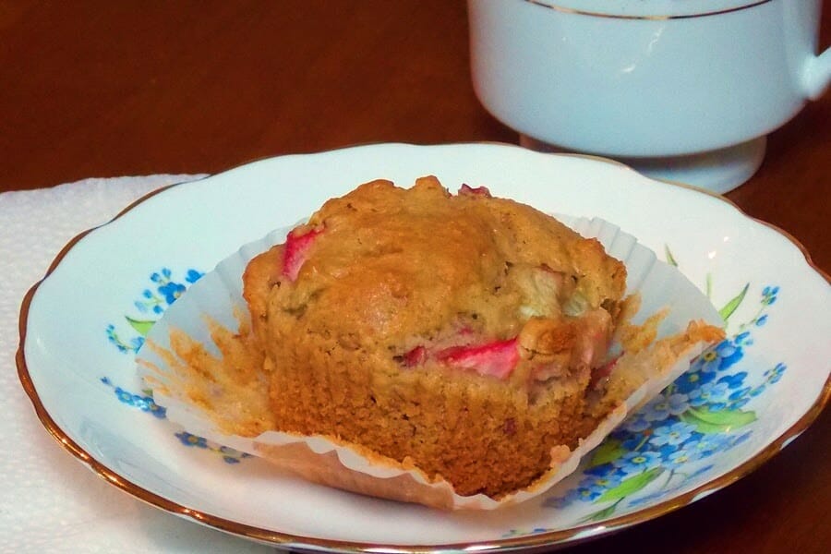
Query: What is the distance between the camera and the baked muffin top seen at <432, 270>?
Result: The baked muffin top seen at <432, 270> sits about 29.5 cm away.
Query: how long is the muffin seen at <439, 332>
Result: Probably 7.4 cm.
Query: Along its longest axis, how long is the baked muffin top seen at <432, 270>?
Result: Looks like 7.1 cm.
